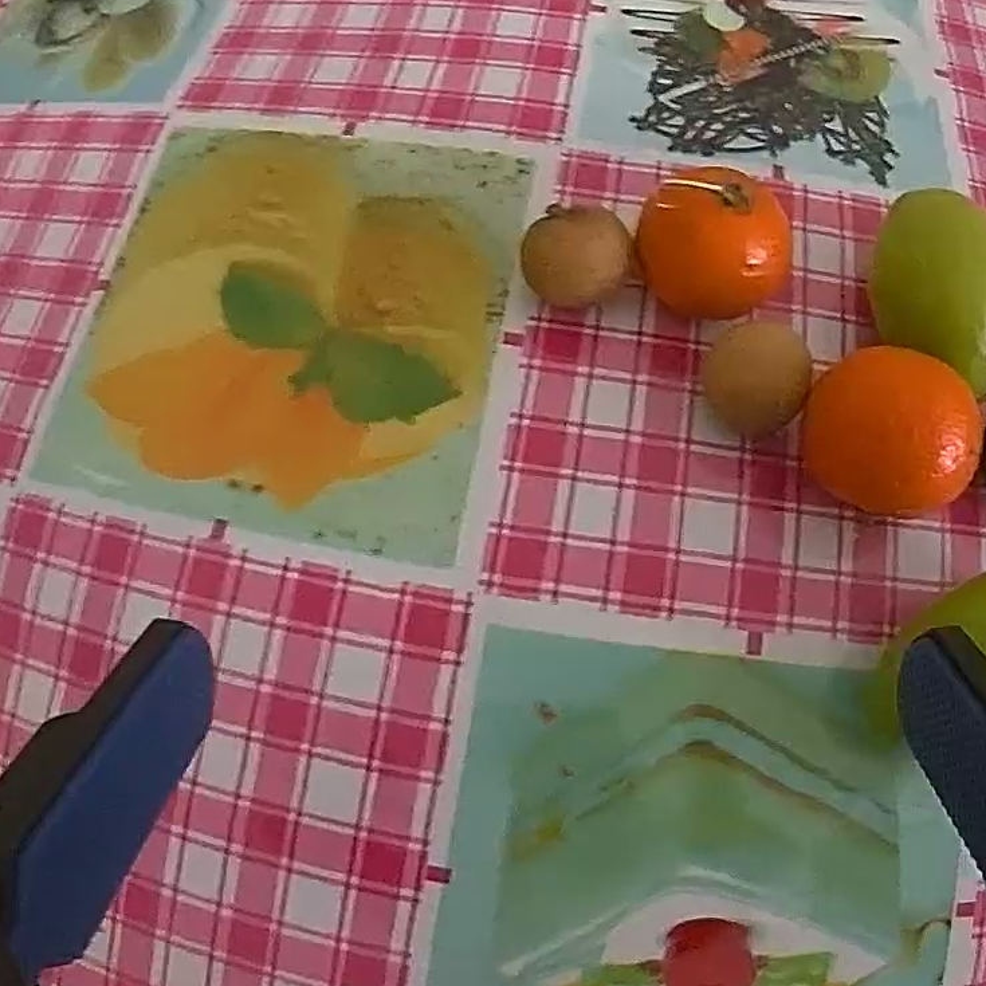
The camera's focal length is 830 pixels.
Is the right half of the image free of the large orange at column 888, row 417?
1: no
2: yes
1

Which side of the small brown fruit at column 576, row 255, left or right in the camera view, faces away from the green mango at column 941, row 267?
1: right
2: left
2

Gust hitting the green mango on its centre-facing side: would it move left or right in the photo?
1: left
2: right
2

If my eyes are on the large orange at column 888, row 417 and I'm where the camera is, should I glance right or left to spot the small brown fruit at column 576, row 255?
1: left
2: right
1

